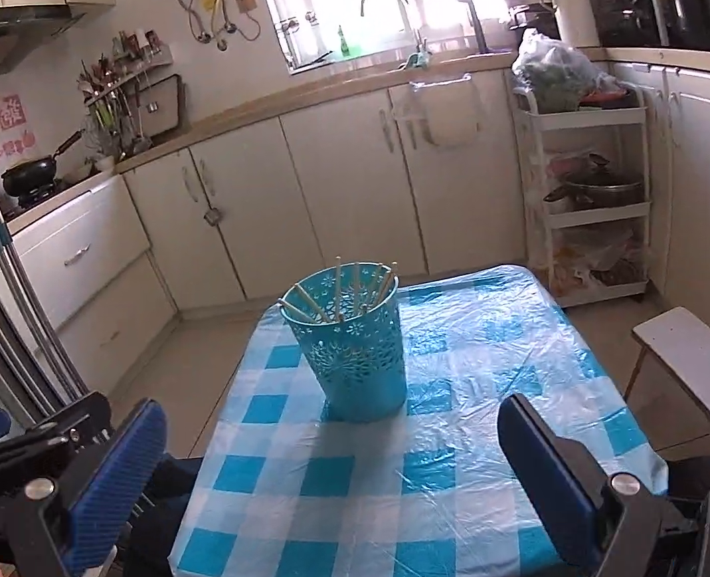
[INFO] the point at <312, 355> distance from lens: 435 millimeters
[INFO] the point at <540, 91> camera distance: 882 millimeters
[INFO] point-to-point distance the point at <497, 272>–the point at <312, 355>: 395 millimeters
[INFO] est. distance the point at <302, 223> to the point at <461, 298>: 893 millimeters
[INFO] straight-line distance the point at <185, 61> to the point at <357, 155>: 1110 millimeters
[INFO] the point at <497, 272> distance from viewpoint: 679 millimeters
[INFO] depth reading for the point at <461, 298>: 647 millimeters
